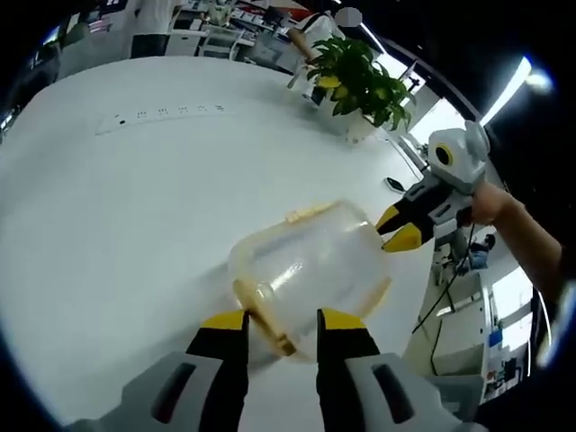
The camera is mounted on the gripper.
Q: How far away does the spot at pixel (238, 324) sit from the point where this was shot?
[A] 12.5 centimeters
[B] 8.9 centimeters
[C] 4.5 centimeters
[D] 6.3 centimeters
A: [B] 8.9 centimeters
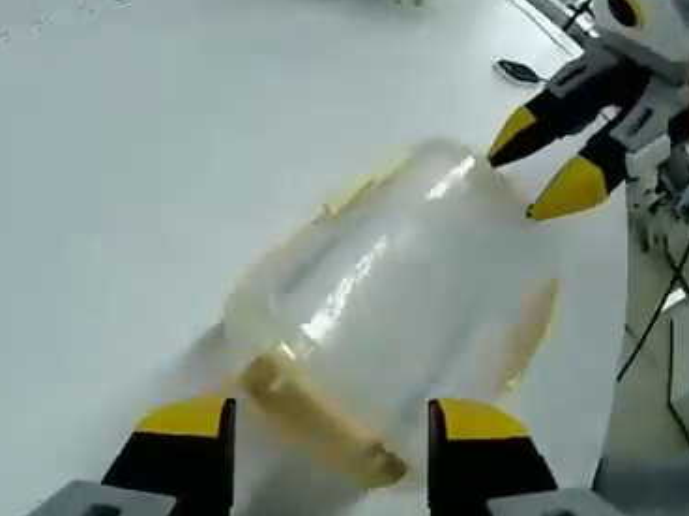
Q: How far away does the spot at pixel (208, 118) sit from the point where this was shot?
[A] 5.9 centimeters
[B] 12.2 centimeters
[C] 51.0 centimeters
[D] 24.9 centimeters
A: [D] 24.9 centimeters
